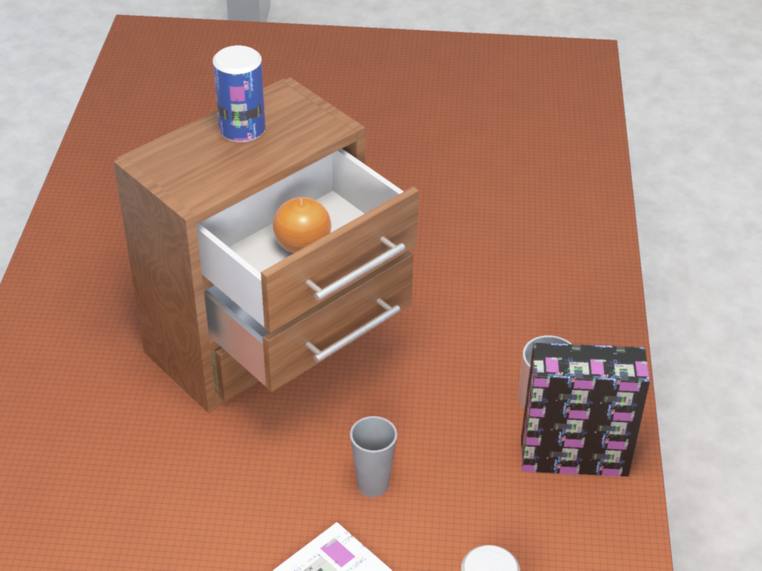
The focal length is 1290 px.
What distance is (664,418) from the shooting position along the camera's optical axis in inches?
111.86

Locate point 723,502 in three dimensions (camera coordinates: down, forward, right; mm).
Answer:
(448, 2676, 708)

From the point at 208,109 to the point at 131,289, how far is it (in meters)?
0.523

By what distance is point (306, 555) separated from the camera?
1727mm

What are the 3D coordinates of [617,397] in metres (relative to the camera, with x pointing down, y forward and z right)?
(0.152, 1.763, 0.322)

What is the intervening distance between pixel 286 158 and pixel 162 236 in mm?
201

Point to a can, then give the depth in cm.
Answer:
[239, 93], 176.5 cm

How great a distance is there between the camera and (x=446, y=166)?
241.2cm

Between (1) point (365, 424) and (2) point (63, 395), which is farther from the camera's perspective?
(2) point (63, 395)

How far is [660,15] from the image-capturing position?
4078 mm

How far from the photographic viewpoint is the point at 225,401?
197.3 cm

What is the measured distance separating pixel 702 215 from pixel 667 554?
5.661ft

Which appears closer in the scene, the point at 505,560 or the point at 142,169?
the point at 505,560

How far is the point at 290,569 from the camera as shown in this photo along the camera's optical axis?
1710 millimetres

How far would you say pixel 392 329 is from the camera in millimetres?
2093

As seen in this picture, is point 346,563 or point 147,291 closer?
point 346,563

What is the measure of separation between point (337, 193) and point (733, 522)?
4.016ft

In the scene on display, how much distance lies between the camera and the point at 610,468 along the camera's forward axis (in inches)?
73.42
